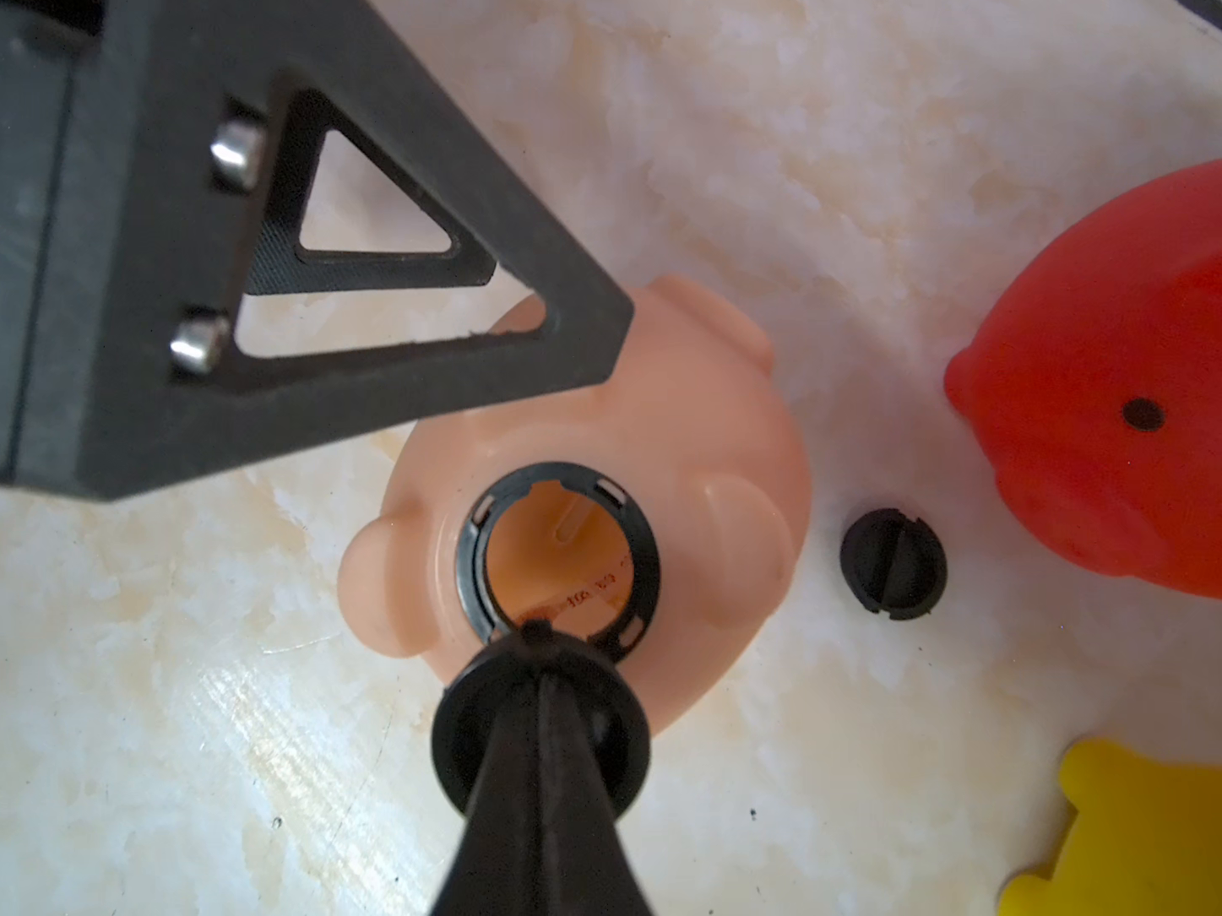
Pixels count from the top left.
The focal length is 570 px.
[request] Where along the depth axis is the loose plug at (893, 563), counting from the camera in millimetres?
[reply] 203
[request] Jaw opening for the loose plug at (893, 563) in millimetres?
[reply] 35
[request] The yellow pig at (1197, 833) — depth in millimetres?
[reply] 149
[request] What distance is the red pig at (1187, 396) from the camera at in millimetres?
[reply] 131
